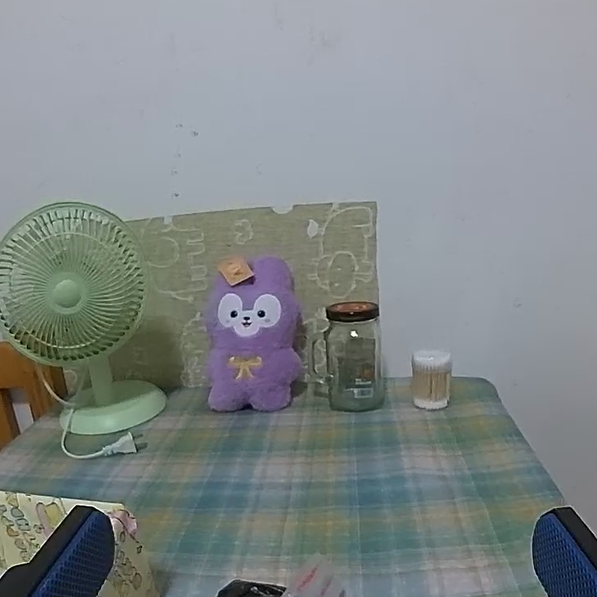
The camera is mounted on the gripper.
In this image, is the purple plush toy narrower than 5 cm?
Answer: nope
How long would the purple plush toy be if I held it up to a ruler? Roughly is fine.
Answer: 22 cm
